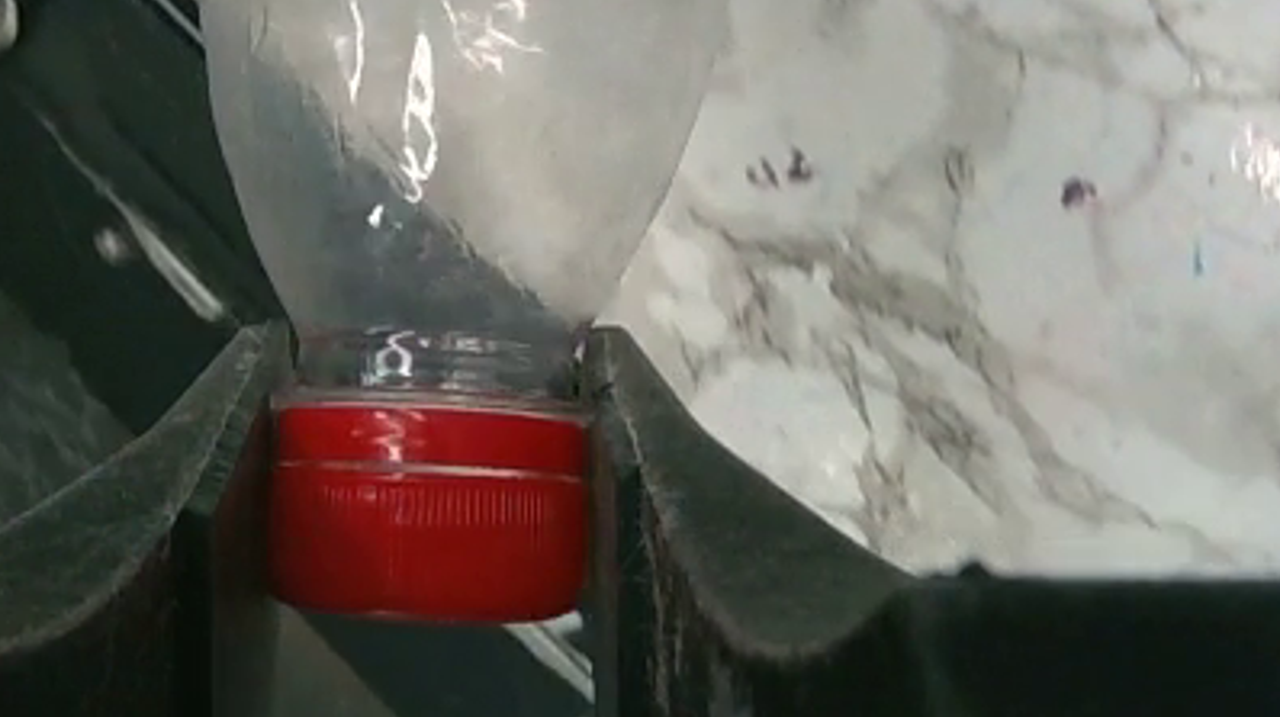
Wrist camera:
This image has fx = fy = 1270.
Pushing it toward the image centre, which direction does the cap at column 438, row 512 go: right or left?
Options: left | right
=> right
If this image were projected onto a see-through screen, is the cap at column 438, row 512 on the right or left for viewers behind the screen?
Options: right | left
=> right
